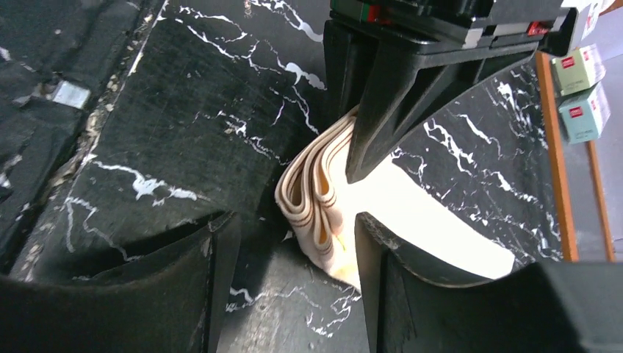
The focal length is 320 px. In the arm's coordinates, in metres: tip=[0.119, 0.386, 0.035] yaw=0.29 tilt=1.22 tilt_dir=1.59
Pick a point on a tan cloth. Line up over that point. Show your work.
Tan cloth: pixel (321, 202)
Where the gripper would land: (286, 219)
Error right in the image: about 0.012 m
Error up in the image: about 0.008 m
Image right, in the arm's axes = (cos(yaw), sin(yaw)) = (cos(0.29), sin(0.29)) = (0.958, 0.286)
Image up, in the arm's axes = (-sin(yaw), cos(yaw)) = (-0.286, 0.958)
Move = error right * image right + error up * image up = 0.012 * (0.958, 0.286) + 0.008 * (-0.286, 0.958) = (0.009, 0.011) m
New position = tip + move = (0.119, 0.386) + (0.009, 0.011) = (0.128, 0.397) m
Distance to move = sqrt(0.009^2 + 0.011^2) = 0.014 m
Lined up before moving (within 0.02 m)? 0.014 < 0.02, so yes
